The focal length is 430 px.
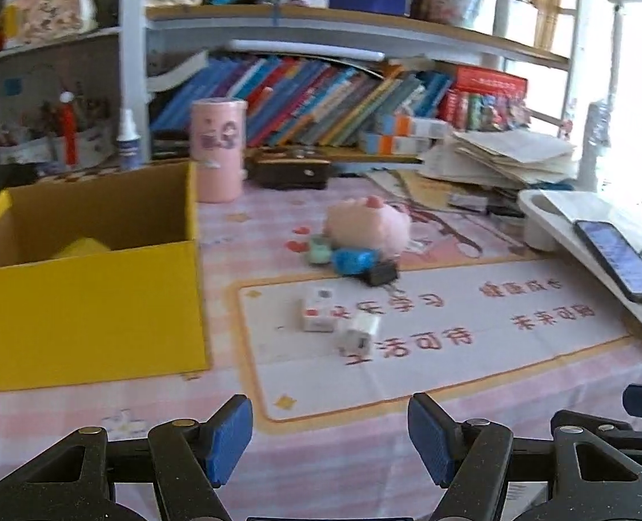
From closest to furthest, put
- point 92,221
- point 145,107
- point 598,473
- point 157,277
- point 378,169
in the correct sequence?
1. point 598,473
2. point 157,277
3. point 92,221
4. point 145,107
5. point 378,169

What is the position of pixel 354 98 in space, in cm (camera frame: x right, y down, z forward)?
(6.7, -33.6, 83.5)

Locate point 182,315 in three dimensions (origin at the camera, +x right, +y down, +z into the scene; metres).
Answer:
(-0.102, 0.040, 0.301)

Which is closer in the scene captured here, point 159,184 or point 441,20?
point 159,184

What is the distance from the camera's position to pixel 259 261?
1.640 ft

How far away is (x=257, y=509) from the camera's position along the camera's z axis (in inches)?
11.60

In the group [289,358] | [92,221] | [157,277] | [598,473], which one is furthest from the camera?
[92,221]

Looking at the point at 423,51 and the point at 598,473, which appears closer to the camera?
the point at 598,473

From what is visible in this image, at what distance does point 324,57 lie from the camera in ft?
2.57

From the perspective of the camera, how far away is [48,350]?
10.90 inches

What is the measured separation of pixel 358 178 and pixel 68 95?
57.3 cm

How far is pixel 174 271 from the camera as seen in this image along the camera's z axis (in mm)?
282

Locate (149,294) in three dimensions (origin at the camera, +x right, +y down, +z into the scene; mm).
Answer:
(-121, 22, 284)

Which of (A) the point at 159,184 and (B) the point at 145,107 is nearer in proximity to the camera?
(A) the point at 159,184

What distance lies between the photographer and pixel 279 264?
0.49m

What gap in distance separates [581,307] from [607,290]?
8.5 cm

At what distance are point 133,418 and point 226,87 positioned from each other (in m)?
0.67

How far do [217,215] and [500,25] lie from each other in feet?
2.22

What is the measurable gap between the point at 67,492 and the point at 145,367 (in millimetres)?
273

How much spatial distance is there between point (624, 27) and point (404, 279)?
1.964 feet

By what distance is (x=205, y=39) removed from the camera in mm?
849

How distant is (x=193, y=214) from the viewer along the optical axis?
0.32 m

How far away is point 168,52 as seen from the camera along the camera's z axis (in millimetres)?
858
